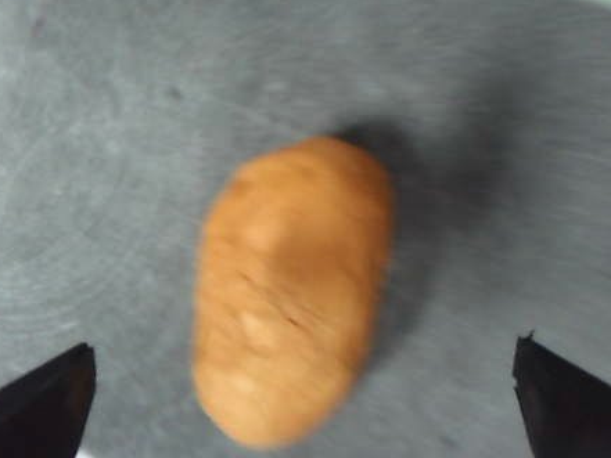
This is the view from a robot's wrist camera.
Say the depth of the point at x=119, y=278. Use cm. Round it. 23 centimeters
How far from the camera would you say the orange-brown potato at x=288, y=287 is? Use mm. 163 millimeters
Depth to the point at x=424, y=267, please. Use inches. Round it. 8 inches
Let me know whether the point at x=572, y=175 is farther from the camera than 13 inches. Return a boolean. False
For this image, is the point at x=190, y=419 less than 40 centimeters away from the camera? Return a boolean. True
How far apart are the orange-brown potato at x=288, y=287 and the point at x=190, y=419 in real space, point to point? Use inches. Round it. 4 inches
